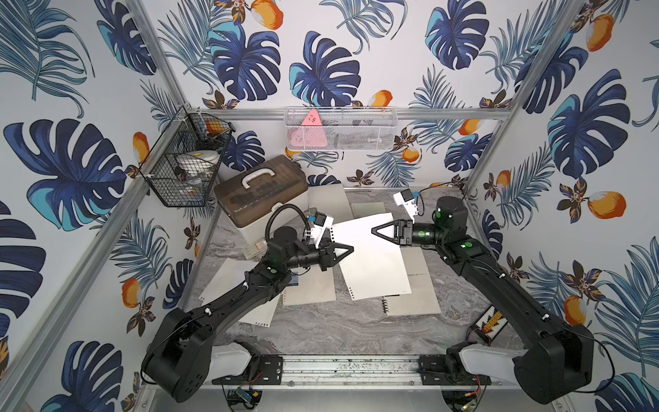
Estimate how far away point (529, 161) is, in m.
0.875
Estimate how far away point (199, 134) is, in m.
1.002
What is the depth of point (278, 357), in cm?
78.8
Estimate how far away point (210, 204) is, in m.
1.169
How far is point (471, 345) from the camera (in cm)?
66.6
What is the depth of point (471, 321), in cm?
85.2
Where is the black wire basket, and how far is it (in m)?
(180, 170), 0.843 m
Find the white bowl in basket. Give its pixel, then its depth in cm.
(201, 164), 81.7 cm
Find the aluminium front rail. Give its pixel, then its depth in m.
(300, 373), 0.767 m
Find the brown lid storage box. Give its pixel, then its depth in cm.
(247, 196), 98.4 cm
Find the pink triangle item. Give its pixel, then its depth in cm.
(311, 129), 93.4 cm
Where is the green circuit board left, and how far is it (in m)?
(243, 395), 0.727 m
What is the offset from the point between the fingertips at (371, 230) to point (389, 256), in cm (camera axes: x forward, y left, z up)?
-0.6, -4.7, -6.8
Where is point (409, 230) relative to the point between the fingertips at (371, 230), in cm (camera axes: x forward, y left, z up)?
-6.7, -8.3, 0.2
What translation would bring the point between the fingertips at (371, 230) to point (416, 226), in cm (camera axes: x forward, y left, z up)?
-4.2, -10.7, 1.2
